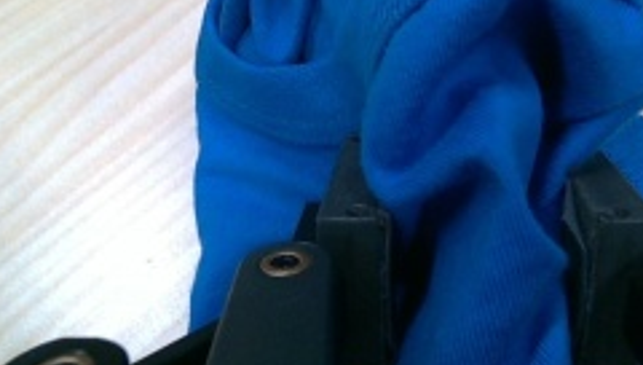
How far off is the blue cloth at 451,25 from whoever took this picture? Tell me briefly. -> Estimated at 2.7 inches.
Depth-wise, pixel 515,87 or pixel 188,132: which comes first? Tell me briefly. -> Pixel 515,87 is nearer the lens.
Less than 5.3 inches from the camera: is that where pixel 491,103 is? Answer yes or no. -> Yes.
So how far away from us is pixel 202,6 in this picture? Tell me briefly. -> 8.6 inches.
